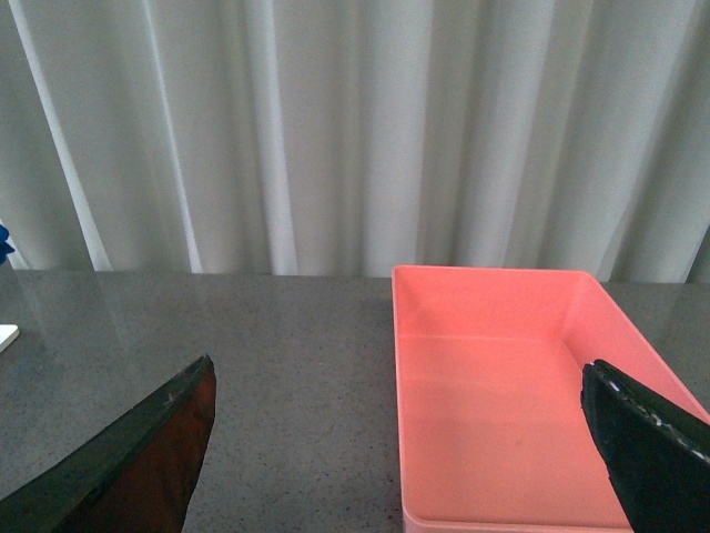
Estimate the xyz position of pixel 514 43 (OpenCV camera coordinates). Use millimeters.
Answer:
(201, -288, 554)

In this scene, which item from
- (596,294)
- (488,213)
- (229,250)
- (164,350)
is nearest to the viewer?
(596,294)

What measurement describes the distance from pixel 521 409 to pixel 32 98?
772 mm

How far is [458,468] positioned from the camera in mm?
417

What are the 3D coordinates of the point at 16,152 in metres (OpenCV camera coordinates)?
(-0.515, -0.181, 0.664)

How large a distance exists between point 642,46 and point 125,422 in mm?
700

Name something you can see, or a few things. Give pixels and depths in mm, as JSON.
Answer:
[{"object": "pink bin", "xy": [499, 388], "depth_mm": 512}]

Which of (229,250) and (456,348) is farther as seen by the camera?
(229,250)

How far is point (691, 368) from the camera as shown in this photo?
21.55 inches

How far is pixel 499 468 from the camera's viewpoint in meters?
0.416

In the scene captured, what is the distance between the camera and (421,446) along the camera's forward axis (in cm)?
43.7

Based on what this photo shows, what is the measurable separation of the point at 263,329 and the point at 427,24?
45.3 centimetres

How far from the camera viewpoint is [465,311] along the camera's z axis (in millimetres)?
579

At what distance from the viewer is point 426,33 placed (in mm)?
557

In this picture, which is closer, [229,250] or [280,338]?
[280,338]

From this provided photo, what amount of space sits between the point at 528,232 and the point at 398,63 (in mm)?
337

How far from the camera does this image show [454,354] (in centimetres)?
56.5

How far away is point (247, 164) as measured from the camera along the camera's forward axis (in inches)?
27.44
